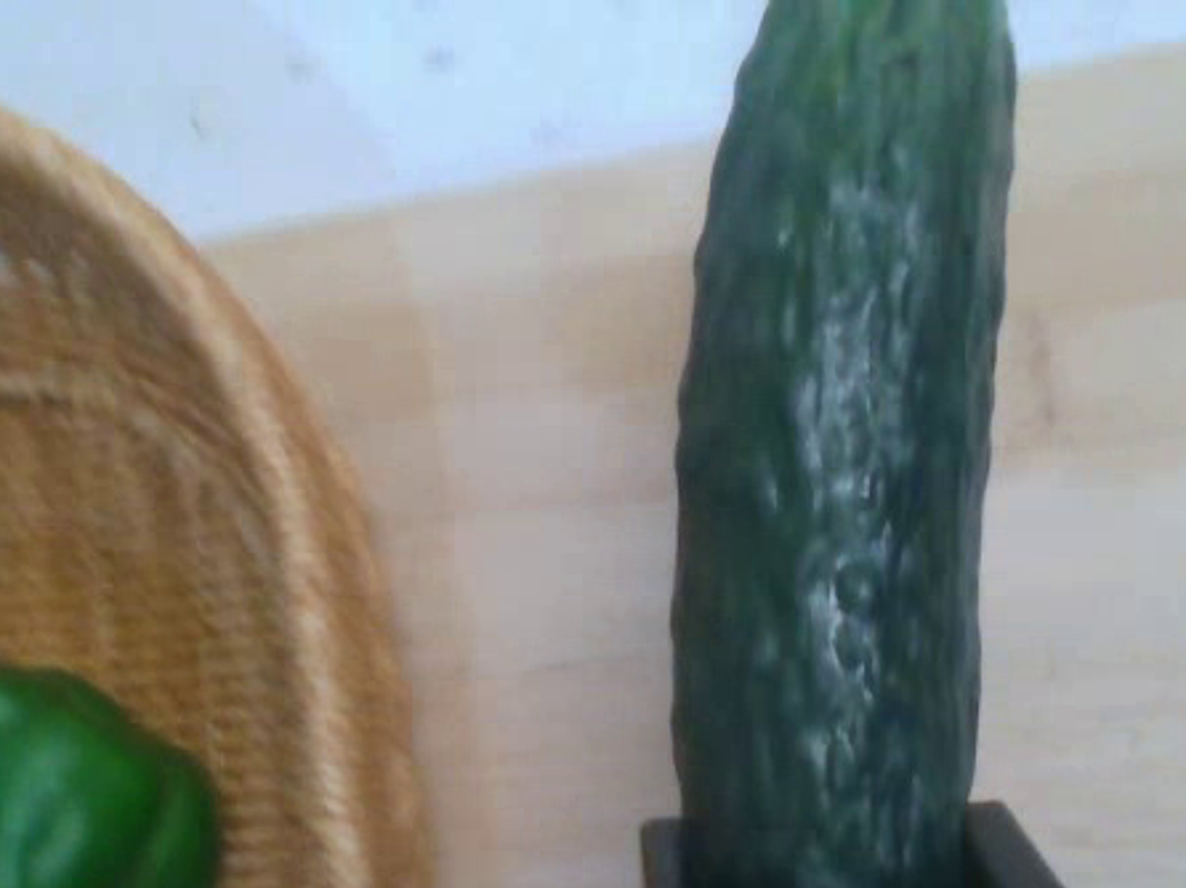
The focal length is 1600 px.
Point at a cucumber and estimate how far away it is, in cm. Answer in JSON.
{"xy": [849, 264], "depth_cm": 17.2}
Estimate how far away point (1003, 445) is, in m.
0.302
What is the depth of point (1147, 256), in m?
0.296
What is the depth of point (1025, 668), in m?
0.298
